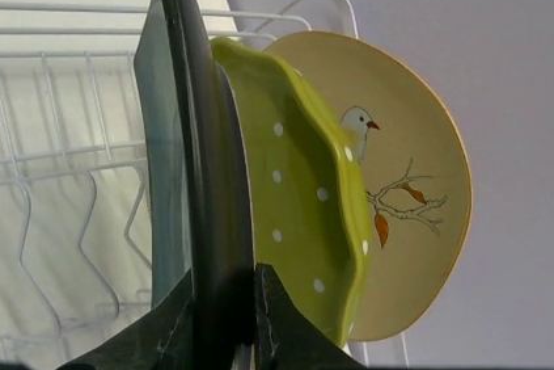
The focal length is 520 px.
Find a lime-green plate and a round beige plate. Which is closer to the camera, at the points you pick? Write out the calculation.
Lime-green plate: at (312, 222), depth ≈ 25.6 cm
Round beige plate: at (407, 150), depth ≈ 29.7 cm
Depths: 25.6 < 29.7
Closer to the camera: lime-green plate
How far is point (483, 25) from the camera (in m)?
0.294
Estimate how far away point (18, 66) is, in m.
0.324
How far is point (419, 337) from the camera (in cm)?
43.0
